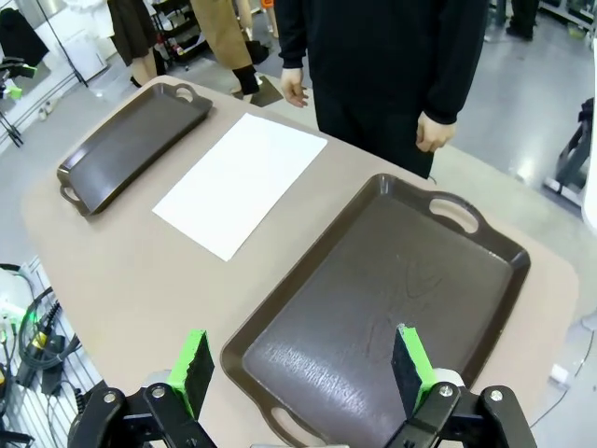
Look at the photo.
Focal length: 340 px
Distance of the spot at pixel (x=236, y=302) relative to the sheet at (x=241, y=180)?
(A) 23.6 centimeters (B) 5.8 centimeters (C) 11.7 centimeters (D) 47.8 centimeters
A
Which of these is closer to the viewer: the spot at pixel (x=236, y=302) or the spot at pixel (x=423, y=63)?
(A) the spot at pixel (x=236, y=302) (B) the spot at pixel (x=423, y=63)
A
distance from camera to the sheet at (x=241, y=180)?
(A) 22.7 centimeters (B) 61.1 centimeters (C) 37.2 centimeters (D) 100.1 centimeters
B
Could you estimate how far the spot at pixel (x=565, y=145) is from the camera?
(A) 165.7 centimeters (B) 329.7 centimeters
A
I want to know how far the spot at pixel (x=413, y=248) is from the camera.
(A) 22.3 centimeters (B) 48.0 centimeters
B
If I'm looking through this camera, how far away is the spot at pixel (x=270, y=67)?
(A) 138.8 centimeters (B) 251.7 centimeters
B
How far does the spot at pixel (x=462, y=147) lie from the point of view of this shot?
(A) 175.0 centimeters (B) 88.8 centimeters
A
